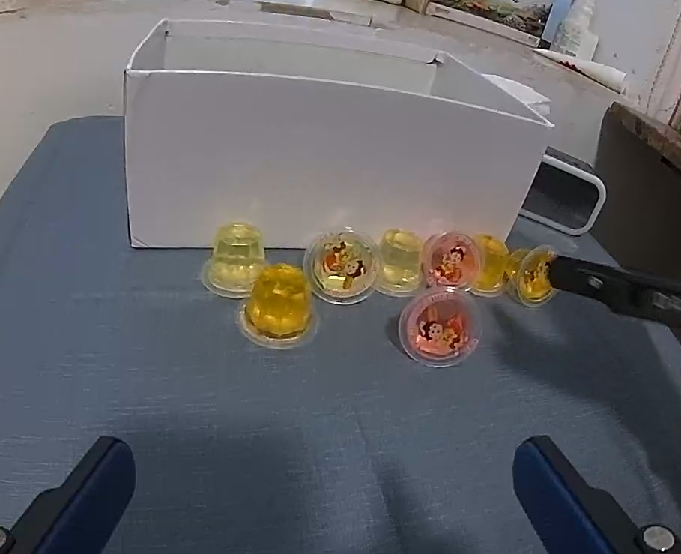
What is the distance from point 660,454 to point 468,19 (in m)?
0.880

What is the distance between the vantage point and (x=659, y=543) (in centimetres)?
5.9

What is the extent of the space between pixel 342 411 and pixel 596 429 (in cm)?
16.2

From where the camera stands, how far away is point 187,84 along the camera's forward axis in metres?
0.223

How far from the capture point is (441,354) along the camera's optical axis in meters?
0.255

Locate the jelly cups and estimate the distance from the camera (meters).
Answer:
(437, 327), 0.250 meters

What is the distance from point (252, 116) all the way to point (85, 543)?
0.740 ft

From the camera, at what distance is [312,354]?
0.246m

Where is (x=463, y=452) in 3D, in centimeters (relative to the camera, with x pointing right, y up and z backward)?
(6.3, -8.7, -21.5)

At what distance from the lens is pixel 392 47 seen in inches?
16.82

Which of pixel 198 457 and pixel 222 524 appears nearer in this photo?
pixel 222 524

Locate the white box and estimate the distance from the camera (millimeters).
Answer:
(321, 163), 275 millimeters

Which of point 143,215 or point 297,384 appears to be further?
point 143,215

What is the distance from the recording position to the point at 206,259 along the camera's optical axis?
0.947 feet

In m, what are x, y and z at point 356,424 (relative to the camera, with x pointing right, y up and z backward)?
(0.008, -0.072, -0.216)

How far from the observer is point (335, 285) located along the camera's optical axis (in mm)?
276

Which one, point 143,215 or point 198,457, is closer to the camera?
point 198,457

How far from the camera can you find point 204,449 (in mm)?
188

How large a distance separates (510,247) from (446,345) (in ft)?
0.556

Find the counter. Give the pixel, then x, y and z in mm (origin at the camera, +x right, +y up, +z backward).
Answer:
(201, 432), at (-63, -70, -194)
